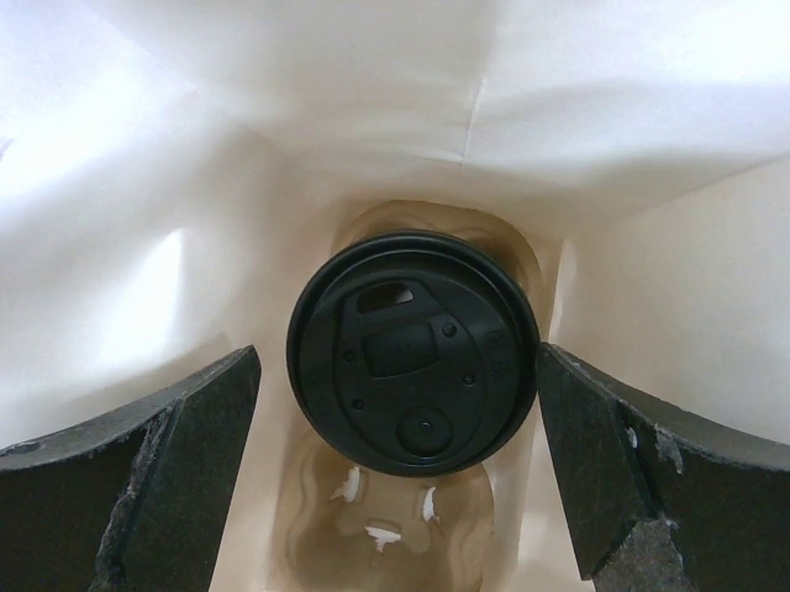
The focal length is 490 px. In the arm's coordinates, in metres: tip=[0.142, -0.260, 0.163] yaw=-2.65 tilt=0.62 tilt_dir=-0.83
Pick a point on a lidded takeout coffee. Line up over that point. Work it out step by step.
Lidded takeout coffee: pixel (414, 352)
Spot straight below the gripper: (399, 352)
Offset right in the image ≈ 0.004 m
Offset up in the image ≈ 0.000 m
Image right, in the arm's axes = (cos(yaw), sin(yaw)) = (cos(-2.65), sin(-2.65)) = (-0.882, -0.472)
Image up, in the arm's axes = (-sin(yaw), cos(yaw)) = (0.472, -0.882)
Move = offset right · image right + offset up · image up = 0.004 · (-0.882, -0.472) + 0.000 · (0.472, -0.882) = (-0.004, -0.002) m
New position = tip + move = (0.142, -0.260) + (-0.004, -0.002) = (0.138, -0.262) m
Length of the move = √((-0.004)² + (-0.002)²) = 0.004 m
Lined up to begin with (within 0.02 m)? 0.004 < 0.02, so yes
